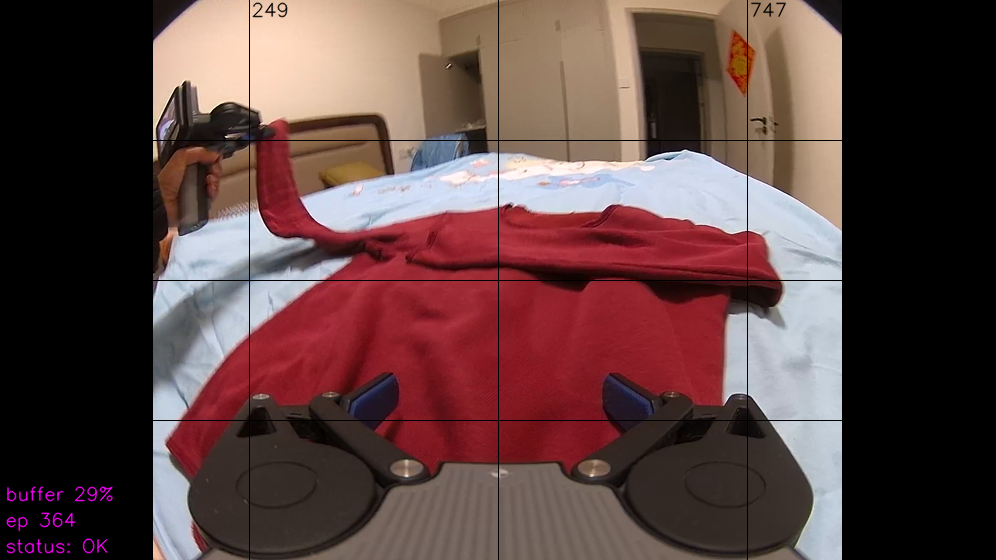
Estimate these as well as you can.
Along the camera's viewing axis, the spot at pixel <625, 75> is 2.19 m out.
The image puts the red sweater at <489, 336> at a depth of 0.19 m.
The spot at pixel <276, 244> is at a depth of 0.50 m.
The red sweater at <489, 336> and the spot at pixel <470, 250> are 0.14 m apart.
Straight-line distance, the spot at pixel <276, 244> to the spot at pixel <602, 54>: 3.04 m.
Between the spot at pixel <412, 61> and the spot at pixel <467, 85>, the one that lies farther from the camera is the spot at pixel <467, 85>.
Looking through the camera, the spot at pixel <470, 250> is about 0.31 m away.
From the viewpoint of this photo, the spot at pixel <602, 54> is 2.17 m away.
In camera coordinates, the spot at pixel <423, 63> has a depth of 2.59 m.
